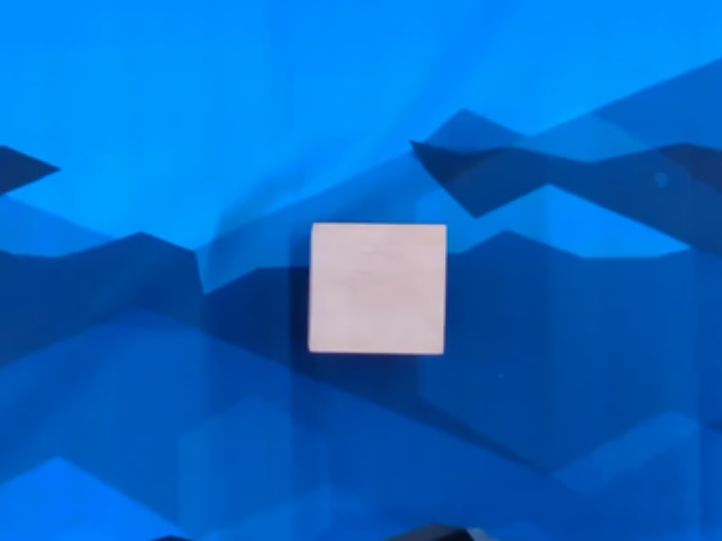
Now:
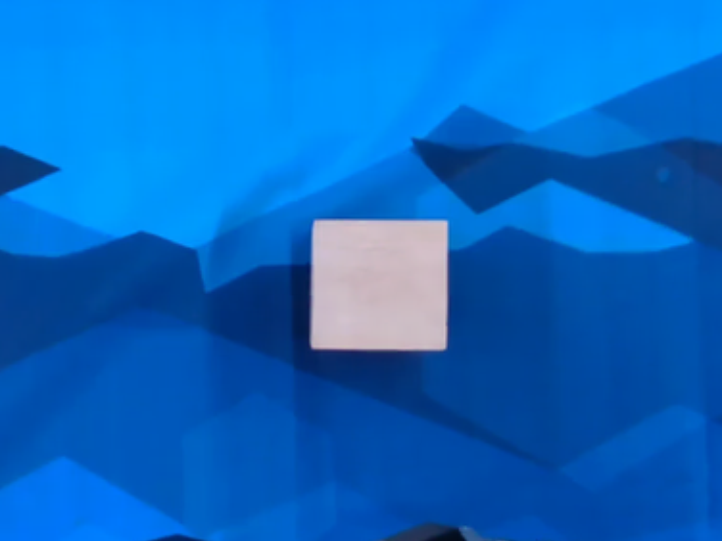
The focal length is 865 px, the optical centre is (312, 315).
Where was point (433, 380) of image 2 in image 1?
[429, 384]
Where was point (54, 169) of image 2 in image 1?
[54, 169]
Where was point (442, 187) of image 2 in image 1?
[441, 191]
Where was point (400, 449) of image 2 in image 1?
[396, 454]
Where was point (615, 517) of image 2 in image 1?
[609, 522]
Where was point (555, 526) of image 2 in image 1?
[553, 529]
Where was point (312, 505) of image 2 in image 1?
[307, 508]
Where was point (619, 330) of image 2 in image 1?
[615, 338]
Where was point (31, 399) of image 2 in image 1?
[27, 400]
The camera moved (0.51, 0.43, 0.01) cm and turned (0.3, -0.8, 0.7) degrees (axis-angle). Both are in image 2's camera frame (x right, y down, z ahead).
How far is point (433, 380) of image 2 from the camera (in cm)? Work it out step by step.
Match in image 1: (429, 384)
Lens distortion: small
Corrected for the turn = (429, 384) rotated by (-0.3, 0.8, -0.7) degrees = (442, 387)
Disparity in x = 442 − 433 = 9 px, too small to triangulate
Depth ≈ 44.0 cm
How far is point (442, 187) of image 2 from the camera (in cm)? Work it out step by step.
Match in image 1: (441, 191)
Lens distortion: small
Corrected for the turn = (441, 191) rotated by (-0.3, 0.8, -0.7) degrees = (452, 194)
Disparity in x = 452 − 442 = 10 px
Pixels from centre = 452 − 312 = 140 px
Depth = (focal length × move right − pixels from centre × move ahead) / disparity = (865 × 0.51 − 140 × 0.01) / 10 = (441.15 − 1.4) / 10 = 439.75 / 10 = 44.0 cm
